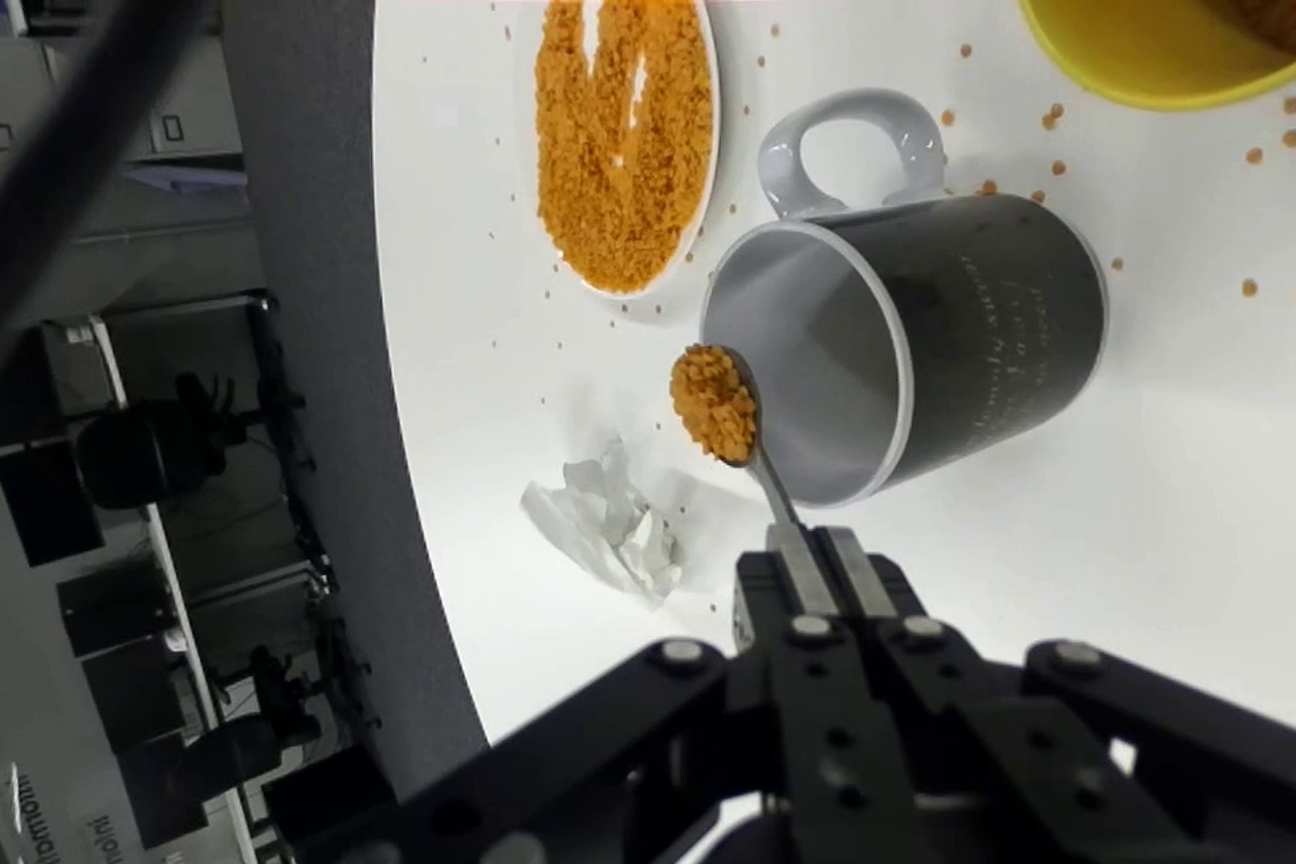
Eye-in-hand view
To shift the view from the white tissue toward the dark mug, should the camera pan left or right?
right

If this photo were flipped left to right, would the dark mug appear to the right or left of the white tissue?
left

If the photo is cropped starting at the upper edge, would the white tissue be removed before the dark mug?
no

